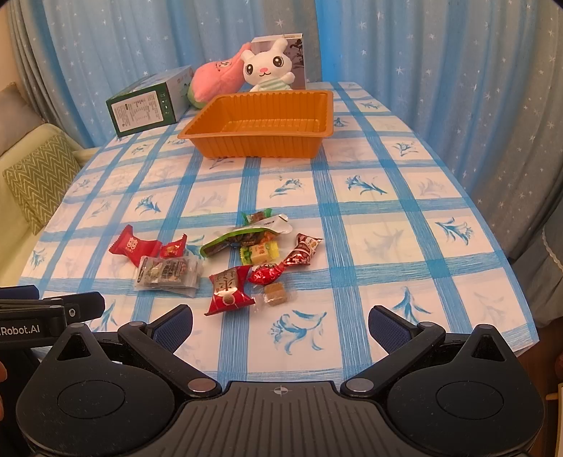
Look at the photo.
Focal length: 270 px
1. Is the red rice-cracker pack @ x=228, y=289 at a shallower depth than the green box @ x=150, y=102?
yes
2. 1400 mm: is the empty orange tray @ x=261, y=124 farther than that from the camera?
no
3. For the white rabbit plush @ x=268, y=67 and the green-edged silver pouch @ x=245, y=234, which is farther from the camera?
The white rabbit plush is the more distant one.
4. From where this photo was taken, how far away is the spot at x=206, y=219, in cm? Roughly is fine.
38 cm or so.
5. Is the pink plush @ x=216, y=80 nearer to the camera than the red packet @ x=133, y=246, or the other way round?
Pretty sure it's the red packet.
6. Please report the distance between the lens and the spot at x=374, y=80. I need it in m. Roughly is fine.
About 0.78 m.
